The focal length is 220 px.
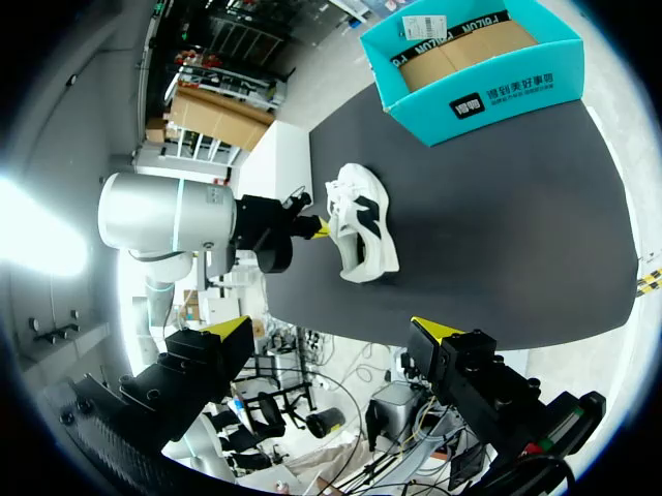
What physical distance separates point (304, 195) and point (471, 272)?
12.37 inches

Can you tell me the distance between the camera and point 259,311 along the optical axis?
9.600ft

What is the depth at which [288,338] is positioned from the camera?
2.054 meters

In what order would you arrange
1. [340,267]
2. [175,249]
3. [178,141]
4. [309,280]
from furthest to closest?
[178,141] → [309,280] → [340,267] → [175,249]

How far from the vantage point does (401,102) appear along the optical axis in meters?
0.274

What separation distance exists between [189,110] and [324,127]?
3.301 m

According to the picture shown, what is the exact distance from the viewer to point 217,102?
2.543 meters

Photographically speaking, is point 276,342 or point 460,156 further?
point 276,342

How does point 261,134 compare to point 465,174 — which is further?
point 261,134

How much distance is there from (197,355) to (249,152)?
466.2 cm

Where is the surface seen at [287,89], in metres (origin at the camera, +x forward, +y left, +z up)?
(2.937, 0.759, 2.566)

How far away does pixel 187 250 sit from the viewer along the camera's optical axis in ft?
0.791

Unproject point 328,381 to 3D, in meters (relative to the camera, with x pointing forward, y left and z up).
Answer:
(1.716, 0.039, -1.266)

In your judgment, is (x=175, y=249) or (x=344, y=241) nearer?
(x=175, y=249)

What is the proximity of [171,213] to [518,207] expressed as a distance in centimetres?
50.0

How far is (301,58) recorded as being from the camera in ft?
8.931

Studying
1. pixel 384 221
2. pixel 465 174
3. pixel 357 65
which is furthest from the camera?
pixel 357 65

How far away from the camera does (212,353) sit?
73 millimetres

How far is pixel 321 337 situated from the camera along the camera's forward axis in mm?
1827

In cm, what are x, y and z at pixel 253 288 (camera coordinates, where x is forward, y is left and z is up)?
(311.8, 118.9, -68.6)

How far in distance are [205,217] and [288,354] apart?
78.38 inches

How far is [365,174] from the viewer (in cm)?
48.0

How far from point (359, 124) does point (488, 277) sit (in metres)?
0.509
